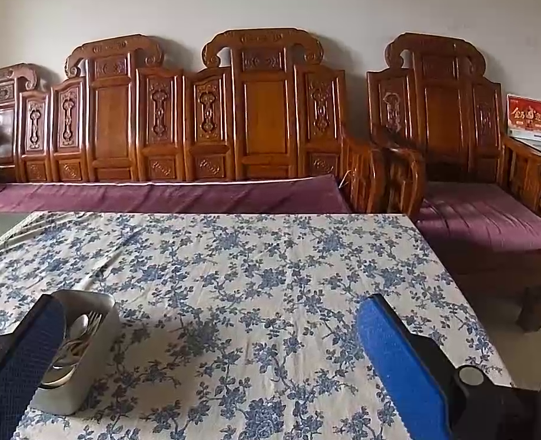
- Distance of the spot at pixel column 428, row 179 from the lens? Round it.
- I'd estimate 1.5 m.
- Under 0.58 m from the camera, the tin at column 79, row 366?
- Yes.
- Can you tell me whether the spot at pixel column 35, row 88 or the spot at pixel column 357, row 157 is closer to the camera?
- The spot at pixel column 357, row 157 is closer.
